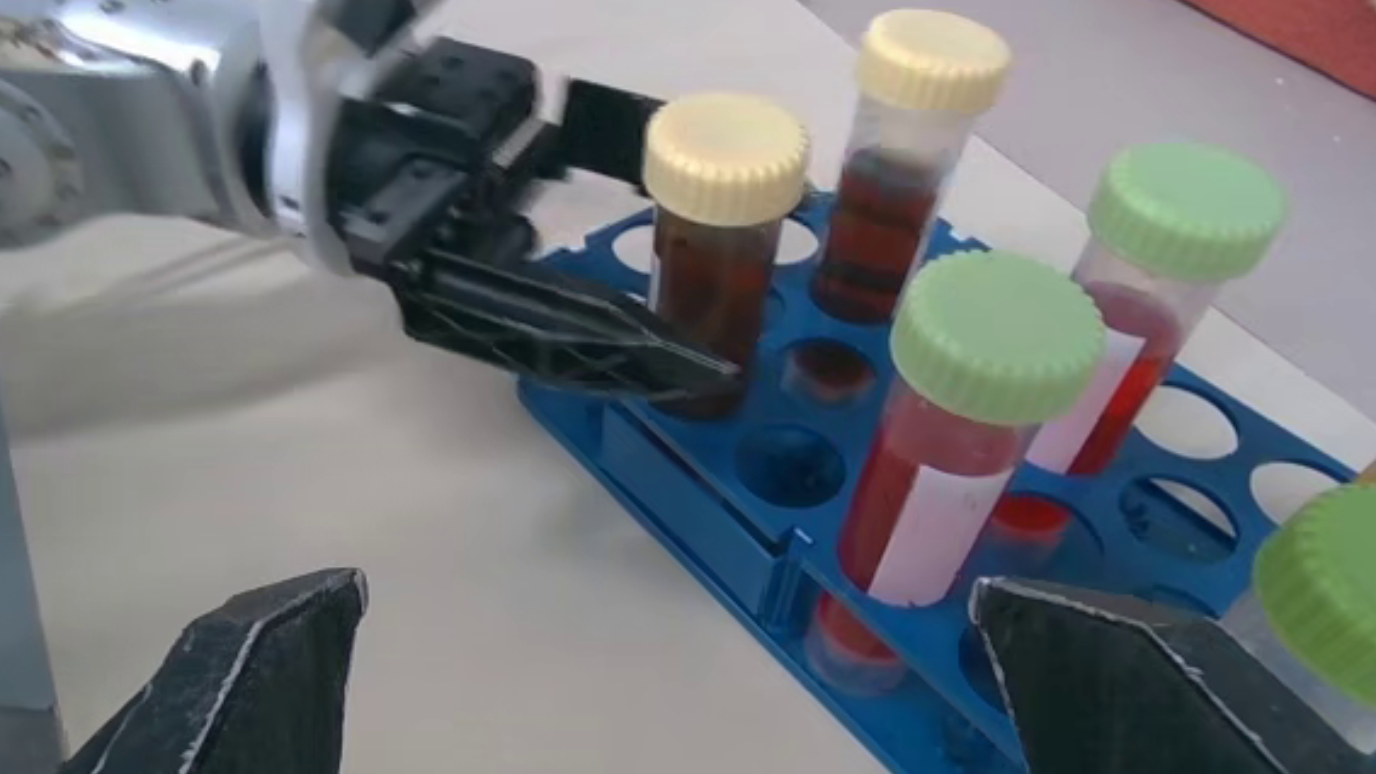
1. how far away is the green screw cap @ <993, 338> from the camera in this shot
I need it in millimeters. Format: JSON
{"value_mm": 163}
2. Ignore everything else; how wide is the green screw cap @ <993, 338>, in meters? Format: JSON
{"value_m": 0.034}
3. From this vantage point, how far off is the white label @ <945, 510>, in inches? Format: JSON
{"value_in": 7.5}
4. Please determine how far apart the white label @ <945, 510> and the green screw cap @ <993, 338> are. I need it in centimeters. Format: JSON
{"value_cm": 4.0}
